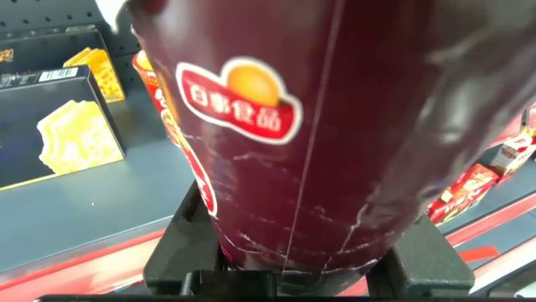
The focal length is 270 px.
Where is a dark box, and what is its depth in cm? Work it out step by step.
Position in the image: (58, 133)
Opposite edges: (37, 72), (62, 174)
Size in the image = √((62 − 37)² + (174 − 72)²) = 105 px
Real size ≈ 10.7 cm
Distance = focal length × real size / size in the image = 270 × 10.7 / 105 = 27.5 cm
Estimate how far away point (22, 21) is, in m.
0.34
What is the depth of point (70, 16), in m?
0.36
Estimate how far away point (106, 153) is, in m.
0.30
